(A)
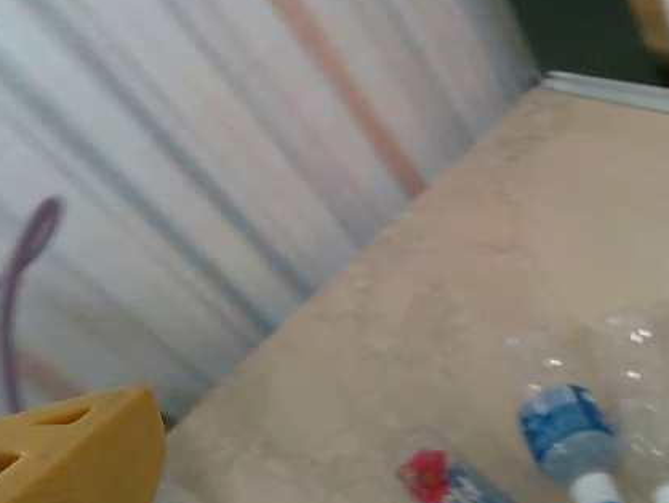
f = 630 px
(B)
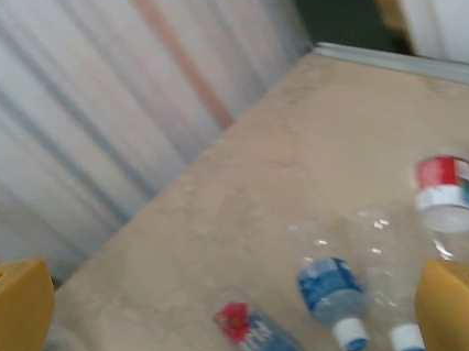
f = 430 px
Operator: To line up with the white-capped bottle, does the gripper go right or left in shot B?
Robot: Right
